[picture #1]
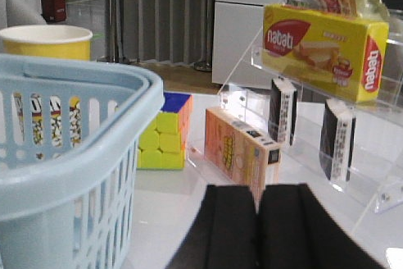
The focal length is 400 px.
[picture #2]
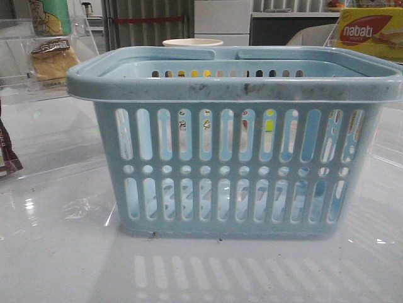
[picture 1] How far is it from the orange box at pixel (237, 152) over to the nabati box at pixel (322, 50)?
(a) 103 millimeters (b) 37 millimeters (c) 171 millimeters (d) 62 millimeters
(c) 171 millimeters
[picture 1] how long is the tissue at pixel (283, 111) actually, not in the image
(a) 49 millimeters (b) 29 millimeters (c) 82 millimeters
(c) 82 millimeters
